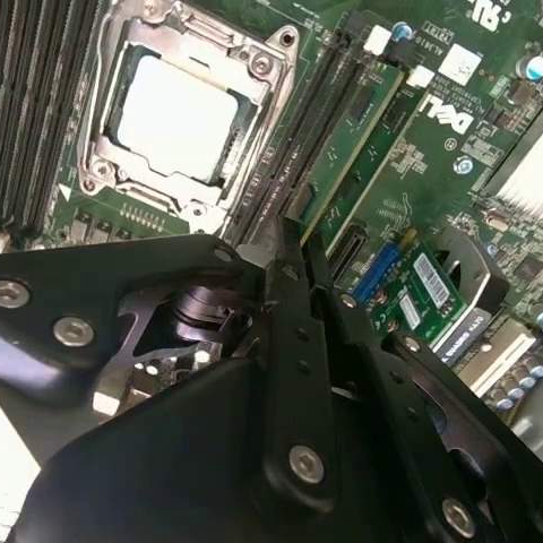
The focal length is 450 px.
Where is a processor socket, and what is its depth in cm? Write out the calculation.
Position in the image: (177, 120)
Edges: (91, 96), (269, 134)
Size in pixels = sqrt((269 - 91)^2 + (134 - 96)^2) = 182 px
True size: about 7.7 cm
Depth = focal length * true size / size in pixels = 450 * 7.7 / 182 = 19.0 cm
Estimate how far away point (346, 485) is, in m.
0.07
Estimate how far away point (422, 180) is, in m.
0.20
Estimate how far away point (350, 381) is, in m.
0.10
